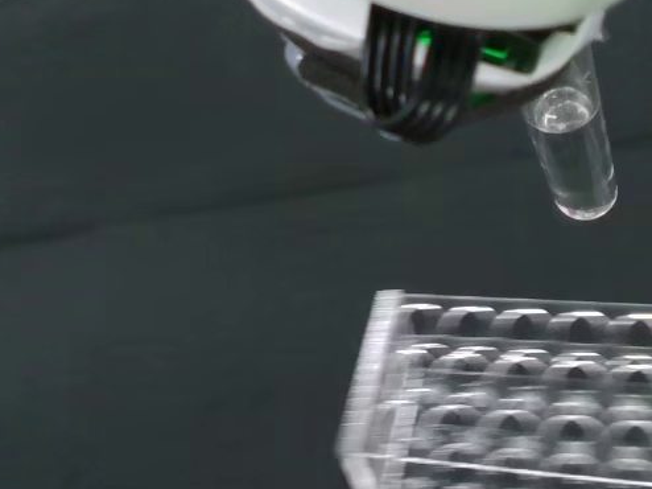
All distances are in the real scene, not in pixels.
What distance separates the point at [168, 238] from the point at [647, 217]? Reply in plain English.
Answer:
About 11.6 in, straight-line.
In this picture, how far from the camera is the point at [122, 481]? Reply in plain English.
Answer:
Approximately 16.8 in.
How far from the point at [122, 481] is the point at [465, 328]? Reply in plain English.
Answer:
Just about 7.7 in.
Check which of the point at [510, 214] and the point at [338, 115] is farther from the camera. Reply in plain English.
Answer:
The more distant is the point at [338, 115].
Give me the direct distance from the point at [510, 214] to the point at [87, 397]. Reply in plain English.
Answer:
It's about 10.4 in.
